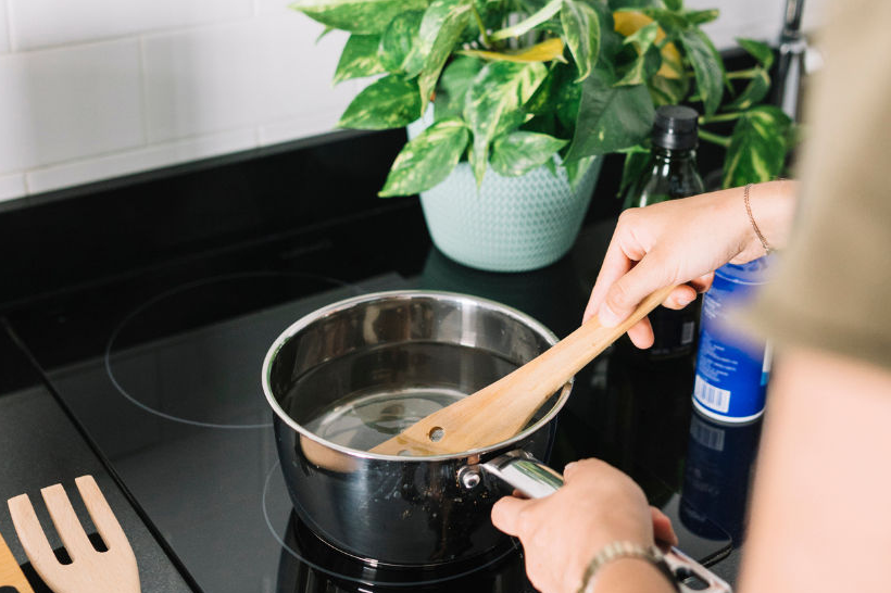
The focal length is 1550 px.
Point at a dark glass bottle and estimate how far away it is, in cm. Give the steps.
Pixel: (663, 187)
Edge pixels: (670, 106), (670, 356)
Size in pixels = 356 - 106 = 250 px
True size ≈ 16.0 cm
Distance from the camera = focal length · true size / size in pixels = 1550 · 16.0 / 250 = 99.2 cm
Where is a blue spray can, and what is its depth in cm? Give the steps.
Pixel: (730, 349)
Edge pixels: (727, 421), (736, 265)
Size in pixels = √((736 - 727)² + (421 - 265)²) = 156 px
True size ≈ 9.4 cm
Distance from the camera = focal length · true size / size in pixels = 1550 · 9.4 / 156 = 93.4 cm
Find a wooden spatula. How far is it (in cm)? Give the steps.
Pixel: (513, 394)
Edge pixels: (372, 452), (675, 285)
Size in pixels = √((675 - 372)² + (452 - 285)²) = 346 px
True size ≈ 18.4 cm
Distance from the camera = focal length · true size / size in pixels = 1550 · 18.4 / 346 = 82.4 cm
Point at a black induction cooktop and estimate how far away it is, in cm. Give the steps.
Pixel: (305, 584)
Edge pixels: (9, 324), (713, 558)
Size in pixels = √((713 - 9)² + (558 - 324)²) = 742 px
True size ≈ 41.1 cm
Distance from the camera = focal length · true size / size in pixels = 1550 · 41.1 / 742 = 85.9 cm
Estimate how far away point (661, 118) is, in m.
0.962
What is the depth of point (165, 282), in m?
1.057
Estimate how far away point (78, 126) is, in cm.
100.7
